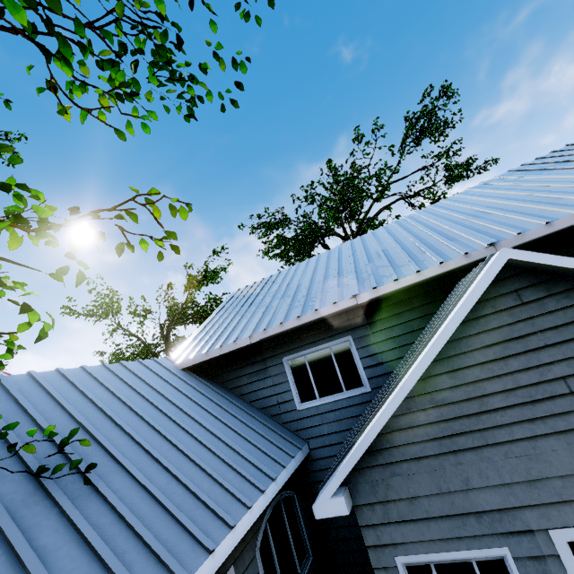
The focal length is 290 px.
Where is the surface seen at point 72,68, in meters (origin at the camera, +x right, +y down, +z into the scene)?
(-2.19, -2.22, 2.92)

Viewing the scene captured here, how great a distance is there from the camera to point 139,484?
4230 millimetres

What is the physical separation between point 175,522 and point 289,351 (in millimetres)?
4533

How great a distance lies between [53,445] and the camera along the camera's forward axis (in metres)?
4.28

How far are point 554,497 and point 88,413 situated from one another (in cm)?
693

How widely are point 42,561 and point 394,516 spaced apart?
4054mm

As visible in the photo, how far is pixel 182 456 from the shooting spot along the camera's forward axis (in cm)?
514

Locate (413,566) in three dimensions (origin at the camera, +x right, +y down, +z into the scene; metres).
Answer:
(1.66, 3.65, 3.75)

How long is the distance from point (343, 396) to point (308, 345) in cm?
155

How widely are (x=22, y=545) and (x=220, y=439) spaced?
132 inches

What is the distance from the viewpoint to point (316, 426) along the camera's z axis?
7348mm

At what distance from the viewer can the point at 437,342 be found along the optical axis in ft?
12.2

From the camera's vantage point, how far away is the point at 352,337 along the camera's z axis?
730cm

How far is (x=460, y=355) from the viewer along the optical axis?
386 centimetres

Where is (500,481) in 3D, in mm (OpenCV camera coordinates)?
(2598, 2368, 3500)

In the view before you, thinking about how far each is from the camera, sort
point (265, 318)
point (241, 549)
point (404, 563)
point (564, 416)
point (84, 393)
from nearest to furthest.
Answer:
point (564, 416), point (404, 563), point (241, 549), point (84, 393), point (265, 318)

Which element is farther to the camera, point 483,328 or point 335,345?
point 335,345

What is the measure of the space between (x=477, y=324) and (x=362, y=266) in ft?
16.1

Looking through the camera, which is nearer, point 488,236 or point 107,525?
point 107,525

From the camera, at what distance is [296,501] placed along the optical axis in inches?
267

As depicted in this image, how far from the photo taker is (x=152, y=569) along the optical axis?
3.26 m

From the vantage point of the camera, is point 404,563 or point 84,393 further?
point 84,393

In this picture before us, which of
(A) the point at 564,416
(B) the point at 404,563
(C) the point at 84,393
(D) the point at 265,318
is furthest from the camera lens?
(D) the point at 265,318
